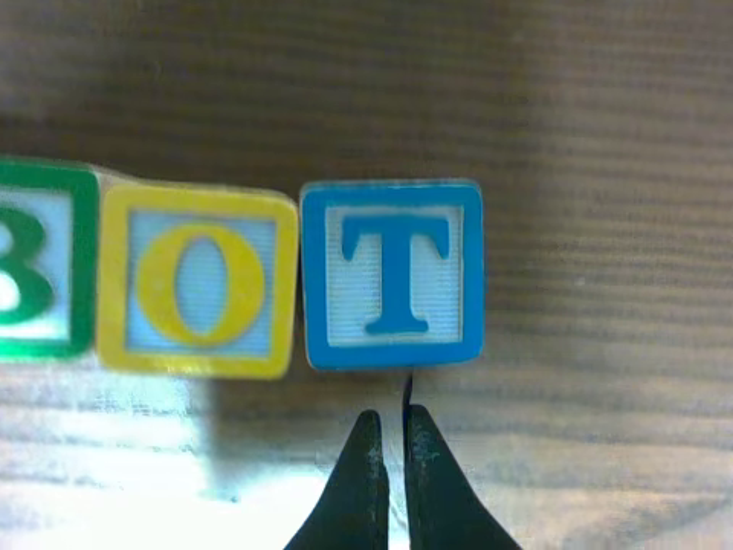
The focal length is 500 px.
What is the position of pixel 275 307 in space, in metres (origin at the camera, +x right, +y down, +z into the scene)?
(-0.014, 0.005, 0.079)

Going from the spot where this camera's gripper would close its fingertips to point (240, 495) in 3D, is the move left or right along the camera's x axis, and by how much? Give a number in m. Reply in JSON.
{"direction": "left", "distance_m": 0.031}

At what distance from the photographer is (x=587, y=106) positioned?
11.1cm

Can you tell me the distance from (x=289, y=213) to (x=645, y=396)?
99mm

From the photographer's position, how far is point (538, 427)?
0.385ft

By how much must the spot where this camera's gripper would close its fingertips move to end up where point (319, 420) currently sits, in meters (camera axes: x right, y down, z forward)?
(-0.013, -0.002, 0.017)

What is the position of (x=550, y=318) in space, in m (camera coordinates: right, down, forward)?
(0.043, 0.010, 0.115)

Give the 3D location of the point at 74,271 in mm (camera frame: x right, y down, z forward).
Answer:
(-44, -1, 76)

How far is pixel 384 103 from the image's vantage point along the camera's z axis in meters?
0.106

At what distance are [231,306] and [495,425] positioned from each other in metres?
0.071

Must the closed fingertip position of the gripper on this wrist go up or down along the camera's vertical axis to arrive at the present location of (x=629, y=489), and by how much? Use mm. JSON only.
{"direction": "down", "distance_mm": 19}

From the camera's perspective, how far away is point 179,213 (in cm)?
7.7

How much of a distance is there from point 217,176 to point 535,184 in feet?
0.229

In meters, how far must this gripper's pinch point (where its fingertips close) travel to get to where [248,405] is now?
0.033

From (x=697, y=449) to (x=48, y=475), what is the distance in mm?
153

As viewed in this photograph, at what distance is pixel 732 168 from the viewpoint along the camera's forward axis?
0.116 metres

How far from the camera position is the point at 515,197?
111mm

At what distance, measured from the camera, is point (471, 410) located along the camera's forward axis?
11.5 cm

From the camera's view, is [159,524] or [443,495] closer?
[443,495]

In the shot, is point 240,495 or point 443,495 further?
point 240,495

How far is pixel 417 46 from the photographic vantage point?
0.106 m

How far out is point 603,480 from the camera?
12.0 cm

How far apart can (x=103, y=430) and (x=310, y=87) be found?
3.37 inches

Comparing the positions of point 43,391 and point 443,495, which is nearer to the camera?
point 443,495

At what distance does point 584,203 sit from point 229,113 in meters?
0.081
